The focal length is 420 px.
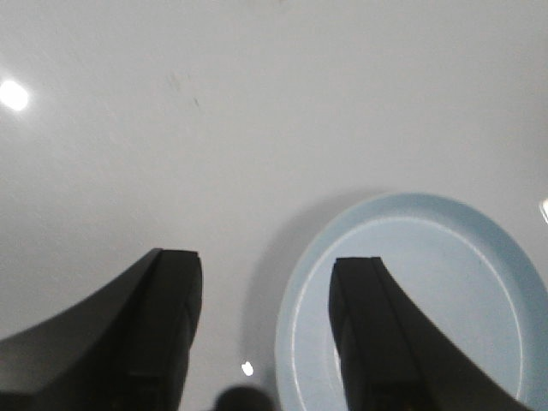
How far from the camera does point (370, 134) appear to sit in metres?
0.274

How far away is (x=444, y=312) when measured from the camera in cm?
26.4

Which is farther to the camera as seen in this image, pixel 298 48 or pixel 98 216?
pixel 298 48

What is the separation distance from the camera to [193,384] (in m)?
0.226

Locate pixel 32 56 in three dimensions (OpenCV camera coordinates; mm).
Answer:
(-133, -72, 233)

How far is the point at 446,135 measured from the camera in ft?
0.940

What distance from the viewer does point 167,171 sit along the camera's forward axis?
24.1 cm

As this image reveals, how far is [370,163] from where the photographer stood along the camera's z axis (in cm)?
27.0

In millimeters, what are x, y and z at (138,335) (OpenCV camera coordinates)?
(-27, 29, 83)

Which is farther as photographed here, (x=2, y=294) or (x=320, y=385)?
(x=320, y=385)

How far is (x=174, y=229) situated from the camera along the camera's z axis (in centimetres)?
23.7

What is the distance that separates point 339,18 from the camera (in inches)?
11.06

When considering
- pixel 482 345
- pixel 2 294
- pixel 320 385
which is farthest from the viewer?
pixel 482 345

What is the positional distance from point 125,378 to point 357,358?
1.68 inches

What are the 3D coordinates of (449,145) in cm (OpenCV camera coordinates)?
(11.8, -2.7, 28.6)

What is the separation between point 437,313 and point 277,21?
209mm

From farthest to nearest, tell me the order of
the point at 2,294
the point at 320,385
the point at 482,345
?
the point at 482,345 → the point at 320,385 → the point at 2,294

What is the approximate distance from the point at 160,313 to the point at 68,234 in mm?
160

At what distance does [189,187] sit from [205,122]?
0.040 metres

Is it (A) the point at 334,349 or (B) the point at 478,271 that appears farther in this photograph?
(B) the point at 478,271

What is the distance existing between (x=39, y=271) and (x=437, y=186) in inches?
9.48

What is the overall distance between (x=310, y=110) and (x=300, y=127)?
0.013m

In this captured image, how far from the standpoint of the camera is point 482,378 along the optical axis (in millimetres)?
71
